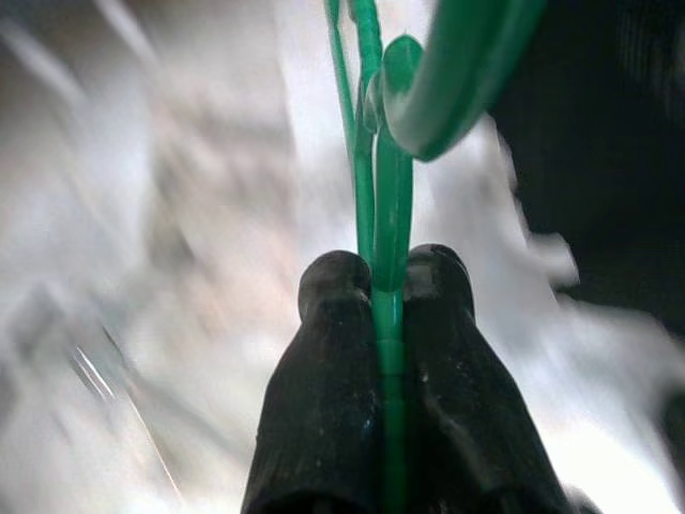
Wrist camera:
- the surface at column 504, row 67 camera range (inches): 2.7
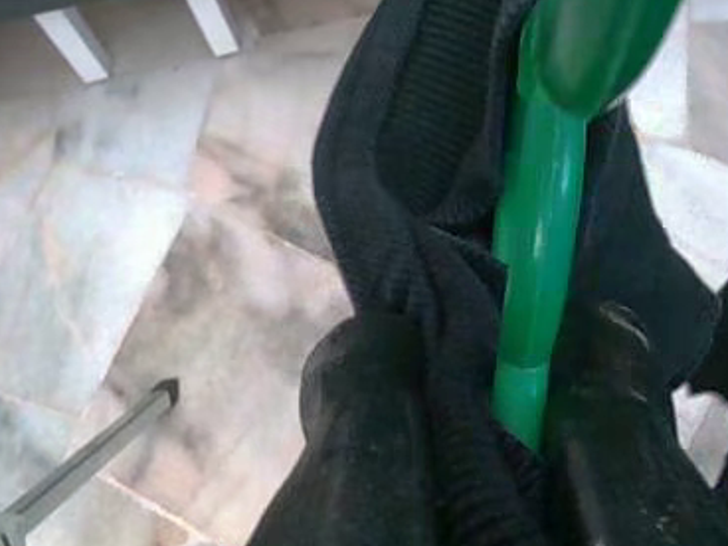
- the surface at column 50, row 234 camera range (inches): 40.8
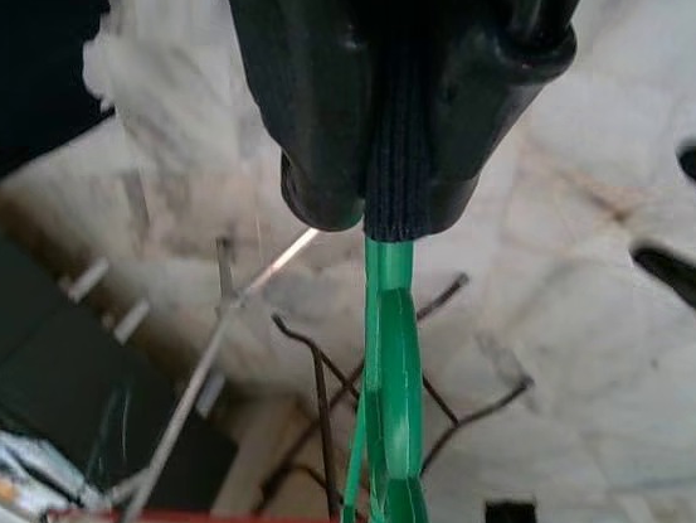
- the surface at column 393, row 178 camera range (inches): 2.8
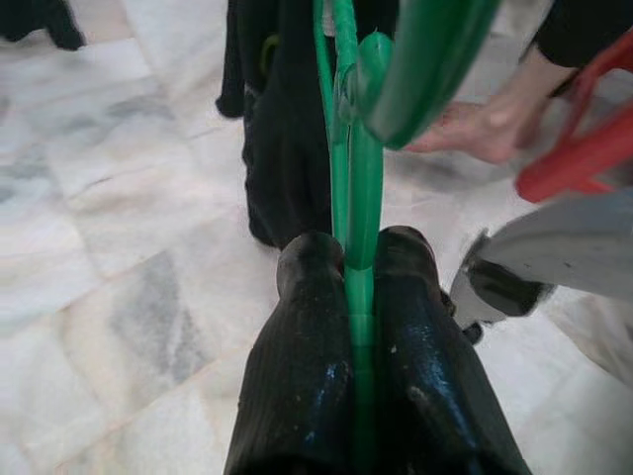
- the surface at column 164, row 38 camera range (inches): 35.6
